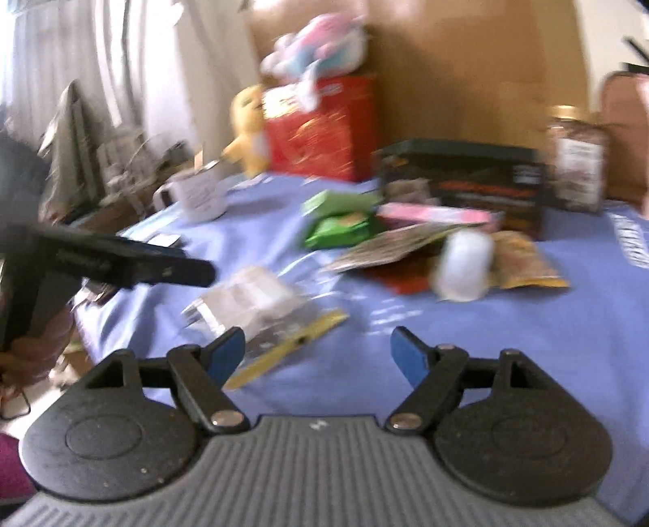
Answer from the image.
Estimate depth: point 483,348. (Unit: cm) Answer: around 16 centimetres
Camera-wise, point 512,254 or point 218,52, which is closer? Answer: point 512,254
What is the true 3D distance from point 483,348 to point 512,254 (cm)? Answer: around 9 centimetres
Give me the depth of point 441,285. (Unit: cm) Answer: around 22 centimetres
